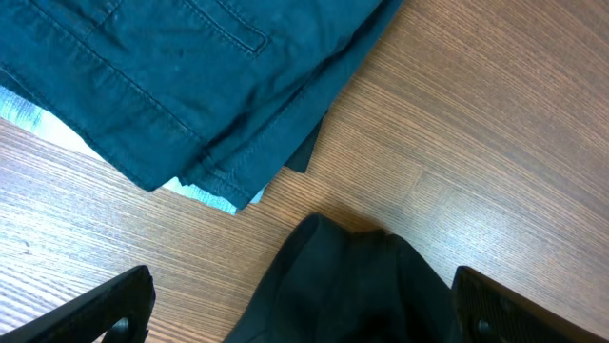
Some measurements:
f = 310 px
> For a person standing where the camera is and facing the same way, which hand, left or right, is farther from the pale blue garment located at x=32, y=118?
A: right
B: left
A
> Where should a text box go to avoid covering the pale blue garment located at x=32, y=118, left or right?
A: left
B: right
B
